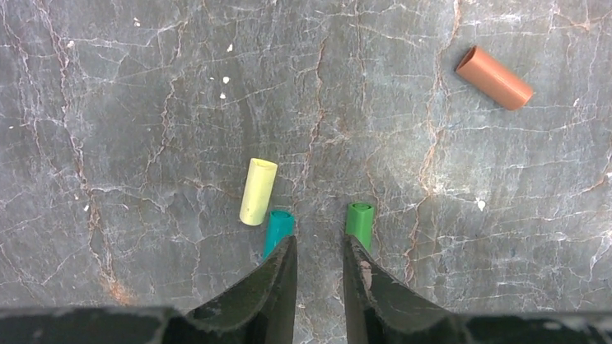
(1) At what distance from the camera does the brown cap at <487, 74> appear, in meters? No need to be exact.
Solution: About 0.14 meters
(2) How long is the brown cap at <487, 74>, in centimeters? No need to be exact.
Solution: About 3 centimeters
